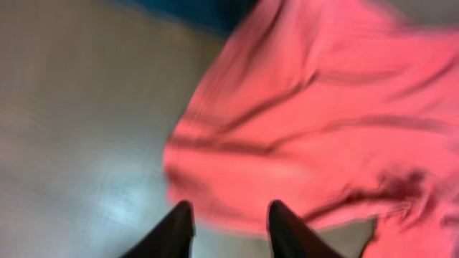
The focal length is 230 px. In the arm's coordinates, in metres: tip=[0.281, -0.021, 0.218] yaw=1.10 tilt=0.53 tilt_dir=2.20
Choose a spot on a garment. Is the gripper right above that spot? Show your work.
Garment: pixel (318, 127)
Where the gripper would land: (187, 154)
Gap right in the picture: about 0.196 m
Gap up in the picture: about 0.038 m
Picture right, in the arm's axes = (cos(yaw), sin(yaw)) = (cos(1.10), sin(1.10)) = (0.454, 0.891)
Picture up, in the arm's axes = (-sin(yaw), cos(yaw)) = (-0.891, 0.454)
Move = gap right * picture right + gap up * picture up = 0.196 * (0.454, 0.891) + 0.038 * (-0.891, 0.454) = (0.055, 0.192) m
Goal = tip + move = (0.281, -0.021) + (0.055, 0.192) = (0.336, 0.171) m
Length of the move = sqrt(0.055^2 + 0.192^2) = 0.200 m
Lined up (within 0.02 m)? 0.200 >= 0.02, so no
